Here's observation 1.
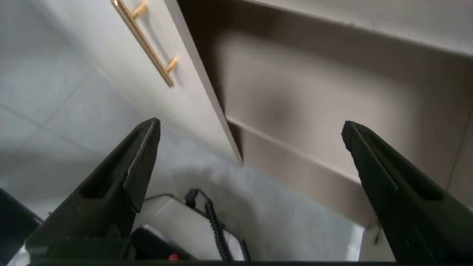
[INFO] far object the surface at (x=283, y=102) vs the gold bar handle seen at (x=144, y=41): surface at (x=283, y=102)
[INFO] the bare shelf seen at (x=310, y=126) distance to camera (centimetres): 51.3
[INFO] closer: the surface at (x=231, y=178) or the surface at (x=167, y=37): surface at (x=167, y=37)
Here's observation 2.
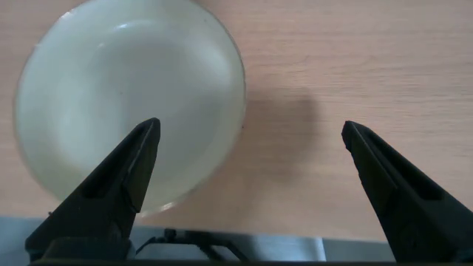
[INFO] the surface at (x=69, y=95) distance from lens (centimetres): 20.1
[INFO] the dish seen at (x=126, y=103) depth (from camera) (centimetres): 20.2
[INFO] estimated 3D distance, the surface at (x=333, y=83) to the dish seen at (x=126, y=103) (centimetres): 17.5
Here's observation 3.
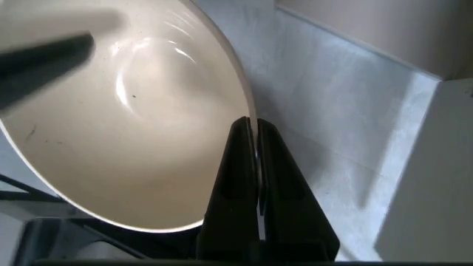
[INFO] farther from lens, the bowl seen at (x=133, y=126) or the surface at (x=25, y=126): bowl seen at (x=133, y=126)
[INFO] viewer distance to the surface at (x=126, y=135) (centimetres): 19.5
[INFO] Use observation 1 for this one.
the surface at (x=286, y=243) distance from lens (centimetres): 79.9
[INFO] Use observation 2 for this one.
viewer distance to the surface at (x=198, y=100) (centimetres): 20.1
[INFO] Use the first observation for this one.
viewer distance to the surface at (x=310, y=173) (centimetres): 74.7
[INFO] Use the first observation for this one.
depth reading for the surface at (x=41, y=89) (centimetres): 61.0
